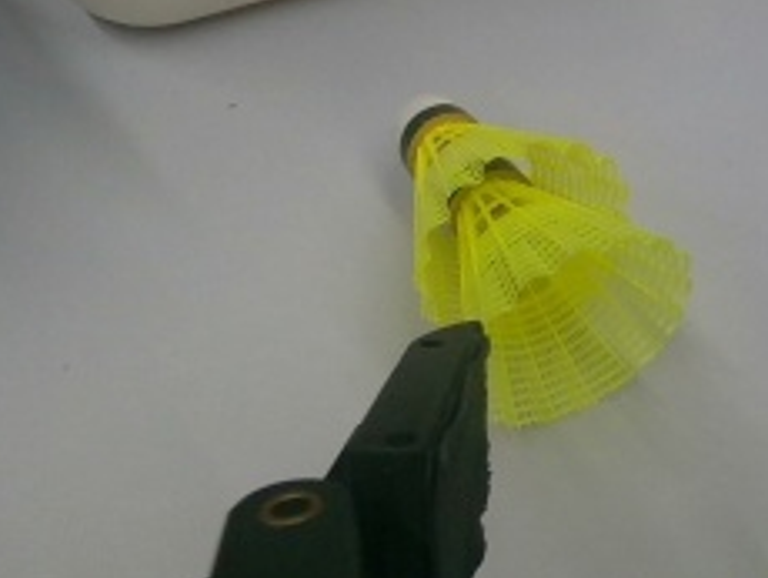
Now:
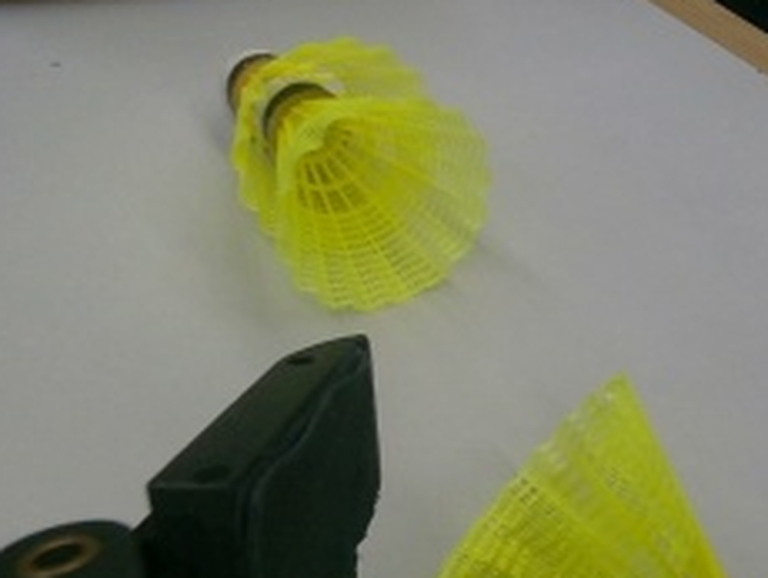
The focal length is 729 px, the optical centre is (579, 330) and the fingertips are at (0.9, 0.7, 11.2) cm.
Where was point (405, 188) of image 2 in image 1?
[593, 277]
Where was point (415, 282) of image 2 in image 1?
[601, 383]
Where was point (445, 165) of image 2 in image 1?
[639, 262]
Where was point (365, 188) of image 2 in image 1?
[548, 271]
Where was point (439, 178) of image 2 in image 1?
[630, 272]
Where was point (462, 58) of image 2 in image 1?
[648, 52]
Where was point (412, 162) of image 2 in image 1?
[601, 252]
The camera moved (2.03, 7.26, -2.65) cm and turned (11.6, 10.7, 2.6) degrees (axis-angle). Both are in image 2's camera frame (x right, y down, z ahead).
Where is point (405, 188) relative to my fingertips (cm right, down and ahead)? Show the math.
In image 1: (593, 277)
Lens distortion: small
With the camera's turn undone = (593, 277) rotated by (-11.6, -10.7, -2.6) degrees = (456, 428)
Shift in y = 428 - 188 = 240 px
Pixels from centre = 428 - 330 = 98 px
Depth = (focal length * move down - pixels from centre * move ahead) / shift = (729 * 7.26 - 98 * (-2.65)) / 240 = (5292.54 - (-259.7)) / 240 = 5552.24 / 240 = 23.1 cm
Right of the camera = (x - centre x) * depth / focal length = (405 - 579) * 23.1 / 729 = -5.5 cm
Down from the camera = (y - centre y) * depth / focal length = (188 - 330) * 23.1 / 729 = -4.5 cm
Offset = (right, down, depth) - fingertips = (-5.5, -4.5, 23.1) - (0.9, 0.7, 11.2) = (-6.4, -5.2, 11.9) cm
Would the fingertips close on that exact spot? no
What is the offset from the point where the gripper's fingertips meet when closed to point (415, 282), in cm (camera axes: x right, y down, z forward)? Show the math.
In image 1: (601, 383)
Lens distortion: small
With the camera's turn undone = (601, 383) rotated by (-11.6, -10.7, -2.6) degrees = (468, 540)
Shift in y = 540 - 282 = 258 px
Pixels from centre = 540 - 330 = 210 px
Depth = (focal length * move down - pixels from centre * move ahead) / shift = (729 * 7.26 - 210 * (-2.65)) / 258 = (5292.54 - (-556.5)) / 258 = 5849.04 / 258 = 22.7 cm
Right of the camera = (x - centre x) * depth / focal length = (415 - 579) * 22.7 / 729 = -5.1 cm
Down from the camera = (y - centre y) * depth / focal length = (282 - 330) * 22.7 / 729 = -1.5 cm
Offset = (right, down, depth) - fingertips = (-5.1, -1.5, 22.7) - (0.9, 0.7, 11.2) = (-6.0, -2.2, 11.5) cm
Would the fingertips close on that exact spot? no
